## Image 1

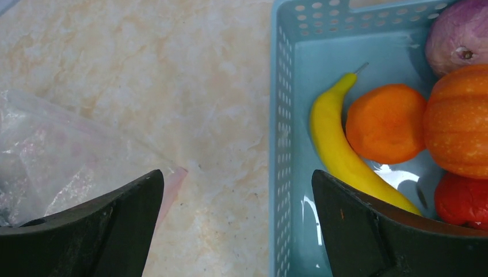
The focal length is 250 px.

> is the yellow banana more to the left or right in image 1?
Right
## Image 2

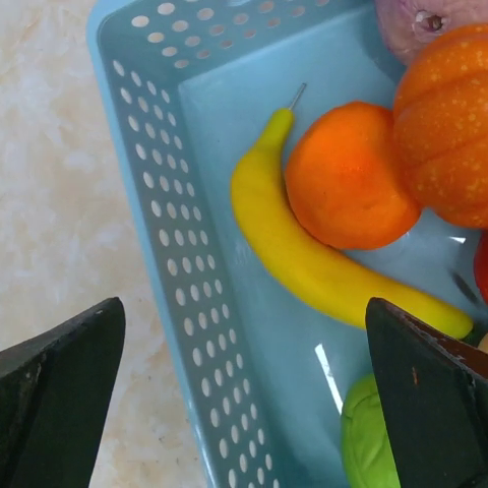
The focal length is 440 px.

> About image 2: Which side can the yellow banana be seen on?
Right
